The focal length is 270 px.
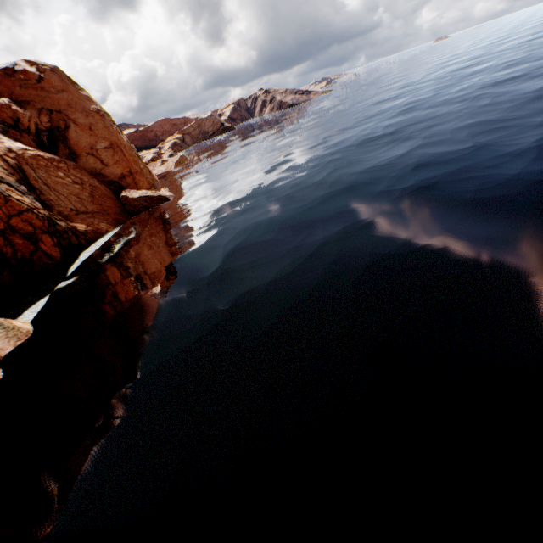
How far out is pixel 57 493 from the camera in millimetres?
7414

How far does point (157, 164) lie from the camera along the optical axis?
64.9 m

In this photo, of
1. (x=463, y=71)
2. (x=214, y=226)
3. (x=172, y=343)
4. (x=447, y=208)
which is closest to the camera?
(x=172, y=343)

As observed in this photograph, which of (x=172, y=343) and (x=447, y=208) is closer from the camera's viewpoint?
(x=172, y=343)

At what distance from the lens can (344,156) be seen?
26.6 meters

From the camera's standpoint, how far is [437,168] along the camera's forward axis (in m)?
17.6

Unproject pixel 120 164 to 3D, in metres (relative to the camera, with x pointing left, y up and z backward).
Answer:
(21.55, 15.36, -38.84)

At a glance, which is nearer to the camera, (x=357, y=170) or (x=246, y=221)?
(x=246, y=221)

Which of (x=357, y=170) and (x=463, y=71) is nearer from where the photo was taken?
(x=357, y=170)

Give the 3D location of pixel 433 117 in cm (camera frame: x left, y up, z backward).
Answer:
(-1713, 1632, -2878)

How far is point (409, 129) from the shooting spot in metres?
27.7

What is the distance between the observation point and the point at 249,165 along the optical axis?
123ft

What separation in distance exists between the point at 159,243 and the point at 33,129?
24374 millimetres

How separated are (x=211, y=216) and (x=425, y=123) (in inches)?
935

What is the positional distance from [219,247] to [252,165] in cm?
2269

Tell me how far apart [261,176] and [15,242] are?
73.6 feet

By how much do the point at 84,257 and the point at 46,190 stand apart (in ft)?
27.9

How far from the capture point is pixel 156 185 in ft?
157

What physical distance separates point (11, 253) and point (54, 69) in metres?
30.6

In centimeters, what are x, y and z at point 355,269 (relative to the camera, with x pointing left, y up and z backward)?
(-357, 9, -1149)

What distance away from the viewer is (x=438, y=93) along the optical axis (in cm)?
3897

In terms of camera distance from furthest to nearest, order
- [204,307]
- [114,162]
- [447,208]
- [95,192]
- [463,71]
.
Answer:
[463,71] > [114,162] > [95,192] > [447,208] > [204,307]

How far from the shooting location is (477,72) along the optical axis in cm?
4409
